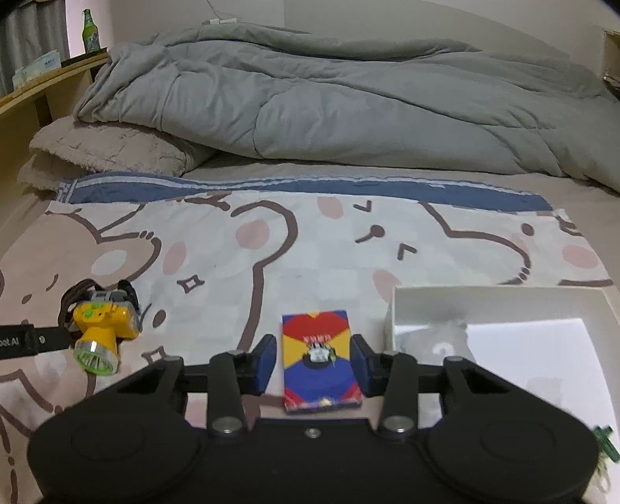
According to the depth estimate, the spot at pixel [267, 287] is 11.8in from the camera.
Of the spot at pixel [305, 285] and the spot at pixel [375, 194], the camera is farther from the spot at pixel [375, 194].
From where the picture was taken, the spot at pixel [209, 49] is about 22.1in away.
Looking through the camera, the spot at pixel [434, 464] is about 1.6in away.
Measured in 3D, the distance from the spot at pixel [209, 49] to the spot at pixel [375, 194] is 22.2in.
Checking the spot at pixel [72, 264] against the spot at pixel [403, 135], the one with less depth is the spot at pixel [72, 264].
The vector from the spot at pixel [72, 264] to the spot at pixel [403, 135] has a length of 23.6in.
